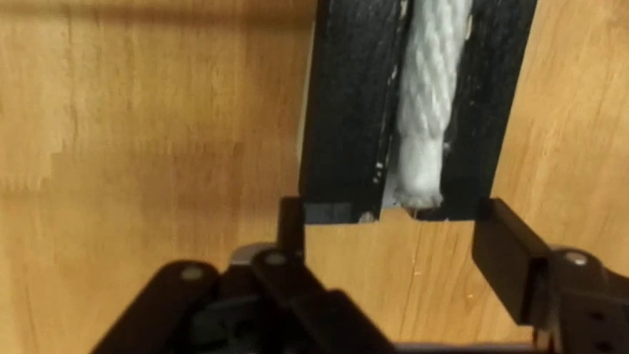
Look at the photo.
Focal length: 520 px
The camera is 21.1 cm above the table.
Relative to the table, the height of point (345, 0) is 5.5 cm.
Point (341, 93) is 5.5 cm above the table.
